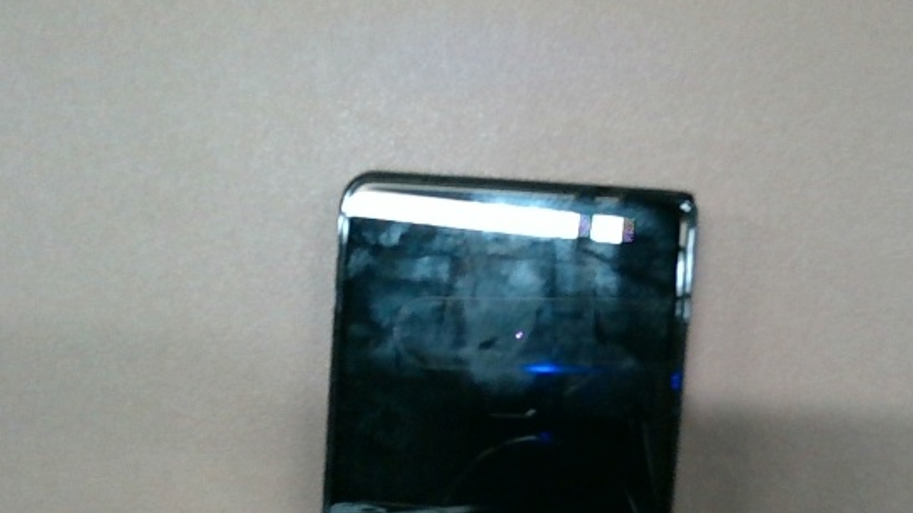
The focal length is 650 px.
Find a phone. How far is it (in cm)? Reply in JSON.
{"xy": [511, 313], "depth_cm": 13.0}
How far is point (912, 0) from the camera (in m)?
0.135
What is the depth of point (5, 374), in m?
0.144
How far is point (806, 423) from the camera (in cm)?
14.1
